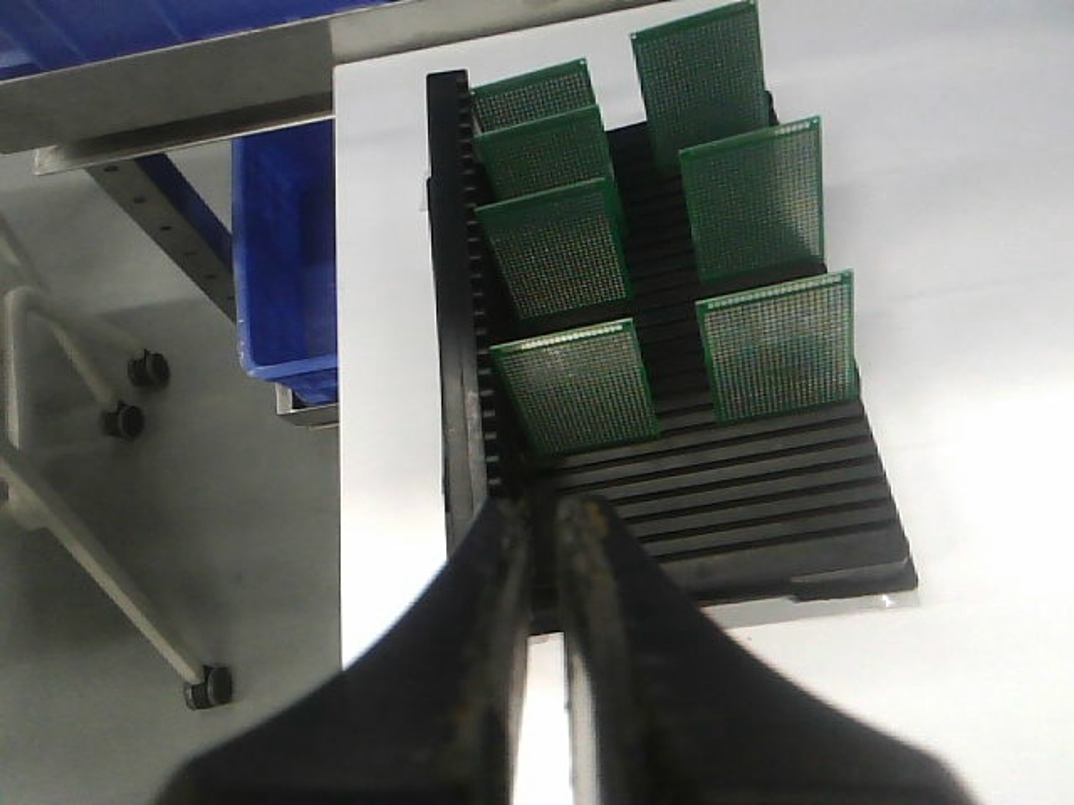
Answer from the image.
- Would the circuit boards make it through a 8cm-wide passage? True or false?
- True
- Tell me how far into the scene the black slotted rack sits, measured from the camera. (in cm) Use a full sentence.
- The black slotted rack sits 35.9cm from the camera.
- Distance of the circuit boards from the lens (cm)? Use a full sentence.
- In this image, the depth of the circuit boards is roughly 35.2cm.
